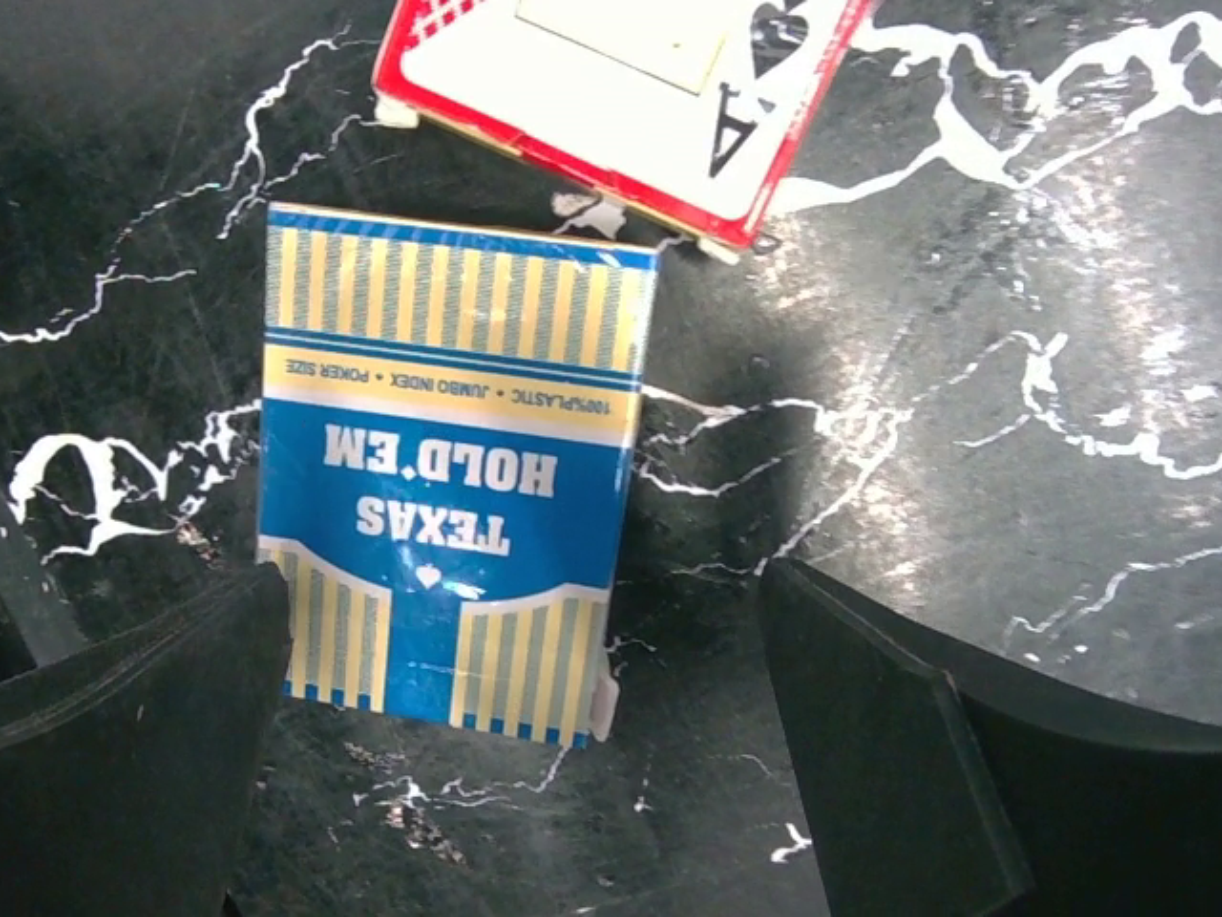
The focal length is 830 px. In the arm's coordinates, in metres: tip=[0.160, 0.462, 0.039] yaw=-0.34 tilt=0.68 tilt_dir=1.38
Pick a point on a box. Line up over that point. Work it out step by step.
Box: at (453, 333)
Spot straight below the gripper: (525, 572)
Offset right in the picture ≈ -0.011 m
Offset up in the picture ≈ 0.043 m
Picture right, in the arm's axes = (cos(yaw), sin(yaw)) = (cos(-0.34), sin(-0.34)) = (0.943, -0.333)
Picture up, in the arm's axes = (-sin(yaw), cos(yaw)) = (0.333, 0.943)
Move = offset right × picture right + offset up × picture up = -0.011 × (0.943, -0.333) + 0.043 × (0.333, 0.943) = (0.004, 0.044) m
Goal = tip + move = (0.160, 0.462) + (0.004, 0.044) = (0.164, 0.506) m
Distance to move = √(0.004² + 0.044²) = 0.044 m
Lined up to begin with (within 0.02 m)? 0.044 ≥ 0.02, so no
